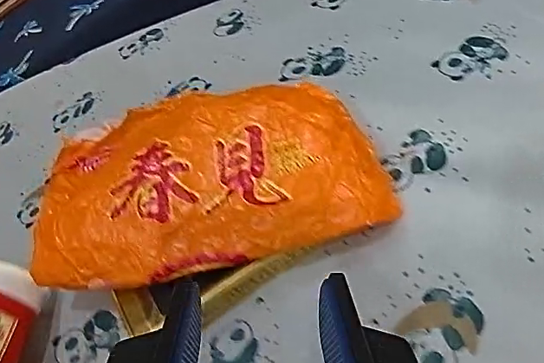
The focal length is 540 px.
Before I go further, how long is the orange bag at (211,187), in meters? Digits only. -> 0.14
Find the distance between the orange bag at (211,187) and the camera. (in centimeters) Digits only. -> 19
